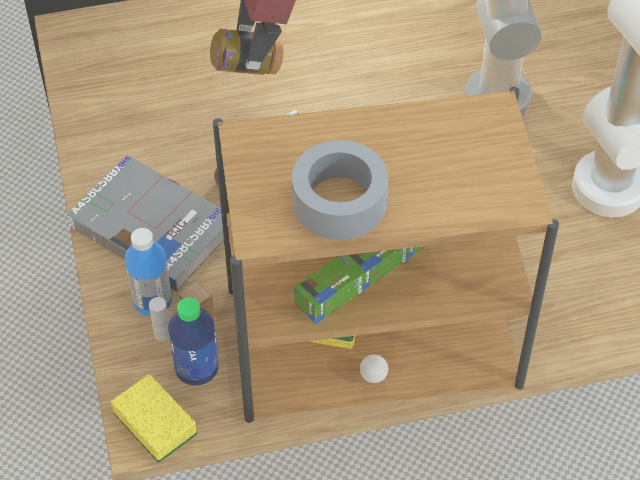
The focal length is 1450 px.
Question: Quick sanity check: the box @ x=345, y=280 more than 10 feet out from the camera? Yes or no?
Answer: no

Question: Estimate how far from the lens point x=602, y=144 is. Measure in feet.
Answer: 7.0

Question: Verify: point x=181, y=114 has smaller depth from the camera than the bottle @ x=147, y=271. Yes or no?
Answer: no

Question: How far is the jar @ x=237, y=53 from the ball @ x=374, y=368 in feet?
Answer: 1.7

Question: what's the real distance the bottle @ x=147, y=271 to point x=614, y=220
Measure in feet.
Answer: 2.4

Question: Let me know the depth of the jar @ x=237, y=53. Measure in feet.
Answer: 7.0

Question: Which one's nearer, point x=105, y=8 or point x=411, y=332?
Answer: point x=411, y=332

